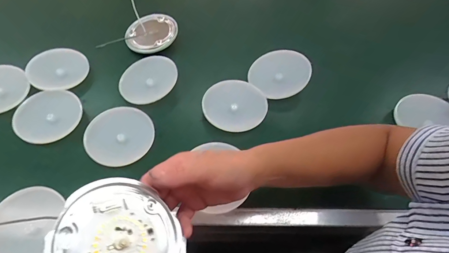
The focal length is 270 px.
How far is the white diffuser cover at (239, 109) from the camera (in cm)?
47.5
